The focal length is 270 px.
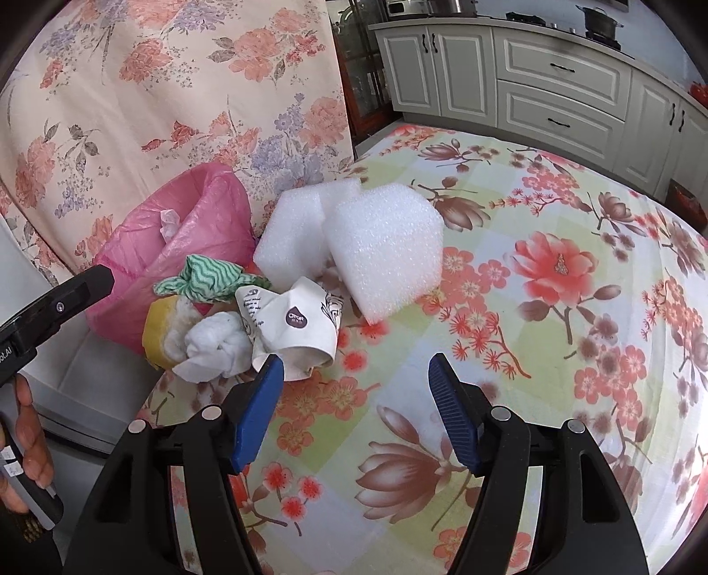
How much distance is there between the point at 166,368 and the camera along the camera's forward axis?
165 mm

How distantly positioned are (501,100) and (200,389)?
1.720m

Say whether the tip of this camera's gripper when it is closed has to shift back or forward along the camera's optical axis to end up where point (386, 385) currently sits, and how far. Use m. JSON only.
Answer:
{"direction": "forward", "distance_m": 0.034}

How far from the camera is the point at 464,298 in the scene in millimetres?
181

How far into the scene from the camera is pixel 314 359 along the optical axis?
163 mm

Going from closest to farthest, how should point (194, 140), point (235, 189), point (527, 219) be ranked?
1. point (527, 219)
2. point (235, 189)
3. point (194, 140)

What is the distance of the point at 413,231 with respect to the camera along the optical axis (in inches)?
5.53

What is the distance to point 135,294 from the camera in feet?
0.584

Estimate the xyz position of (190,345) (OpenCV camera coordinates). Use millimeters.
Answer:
(-108, 35, 152)

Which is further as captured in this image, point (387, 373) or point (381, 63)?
point (381, 63)

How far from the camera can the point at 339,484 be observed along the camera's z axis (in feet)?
0.440

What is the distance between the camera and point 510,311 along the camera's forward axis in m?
0.166

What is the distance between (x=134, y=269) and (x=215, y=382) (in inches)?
11.05

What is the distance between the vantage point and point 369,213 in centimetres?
15.1

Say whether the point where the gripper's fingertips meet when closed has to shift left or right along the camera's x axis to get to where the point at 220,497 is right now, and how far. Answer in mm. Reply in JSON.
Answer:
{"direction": "left", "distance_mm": 31}

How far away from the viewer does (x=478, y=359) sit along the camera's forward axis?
15.5cm

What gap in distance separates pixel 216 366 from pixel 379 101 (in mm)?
2256

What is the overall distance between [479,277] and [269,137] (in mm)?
459

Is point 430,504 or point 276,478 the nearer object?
point 430,504

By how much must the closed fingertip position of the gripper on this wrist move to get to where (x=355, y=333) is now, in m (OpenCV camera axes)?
(-0.001, -0.008, 0.060)

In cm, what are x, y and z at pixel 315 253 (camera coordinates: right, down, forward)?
(-3.2, -3.1, 21.2)

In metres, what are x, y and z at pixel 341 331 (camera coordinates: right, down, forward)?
(-0.010, 0.028, 0.193)

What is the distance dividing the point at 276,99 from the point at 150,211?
304mm

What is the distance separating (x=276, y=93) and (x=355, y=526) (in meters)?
0.603

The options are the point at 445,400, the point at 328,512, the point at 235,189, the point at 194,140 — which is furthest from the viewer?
the point at 194,140

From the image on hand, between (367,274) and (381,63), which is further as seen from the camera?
(381,63)

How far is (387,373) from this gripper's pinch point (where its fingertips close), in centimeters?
4.5
